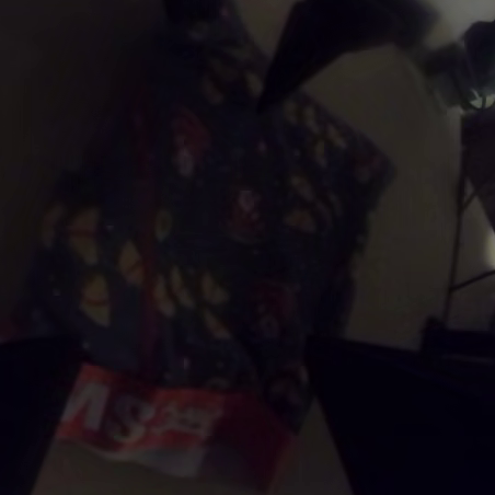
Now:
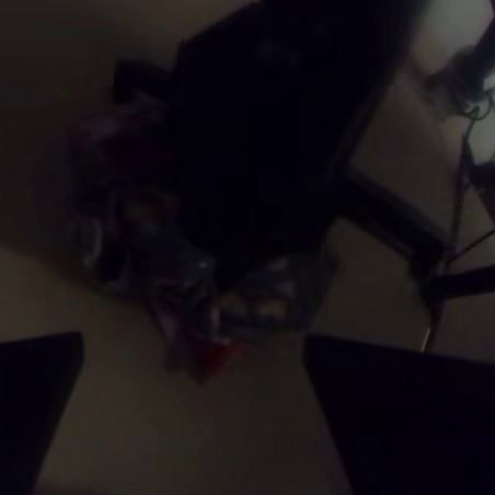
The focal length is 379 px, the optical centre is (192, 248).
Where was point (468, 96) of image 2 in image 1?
[473, 84]
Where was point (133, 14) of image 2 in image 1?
[34, 81]
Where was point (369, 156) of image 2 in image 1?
[377, 211]
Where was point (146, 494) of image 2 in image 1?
out of view
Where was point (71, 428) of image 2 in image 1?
out of view
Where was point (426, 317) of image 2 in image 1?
hidden
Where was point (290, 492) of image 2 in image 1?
out of view
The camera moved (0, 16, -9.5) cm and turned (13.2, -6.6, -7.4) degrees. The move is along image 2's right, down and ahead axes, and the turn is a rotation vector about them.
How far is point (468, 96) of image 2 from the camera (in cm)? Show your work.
Same point in image 1: (473, 84)
Lens distortion: too large to triangulate
Depth ~ 43.4 cm
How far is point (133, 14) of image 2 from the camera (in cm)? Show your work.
Same point in image 1: (34, 81)
Lens distortion: too large to triangulate
Depth ~ 29.9 cm
